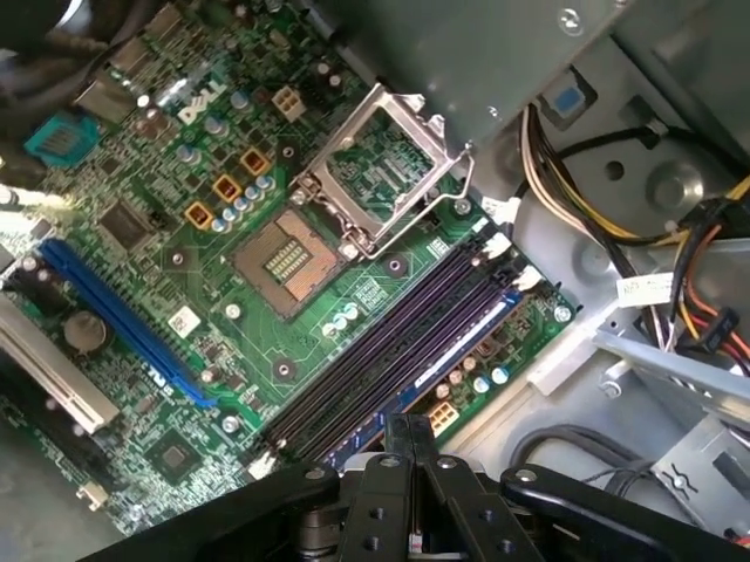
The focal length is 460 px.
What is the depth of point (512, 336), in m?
0.228
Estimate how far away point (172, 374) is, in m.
0.218
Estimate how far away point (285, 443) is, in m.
0.224
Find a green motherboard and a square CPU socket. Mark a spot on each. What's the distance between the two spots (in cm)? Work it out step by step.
Green motherboard: at (236, 176), depth ≈ 22.3 cm
Square CPU socket: at (287, 264), depth ≈ 22.5 cm
Gap across the image ≈ 4.9 cm
Depth gap = 22.5 - 22.3 = 0.2 cm
Straight-line distance = √(gap across the image² + depth gap²) = √(4.9² + 0.2²) = 4.9 cm
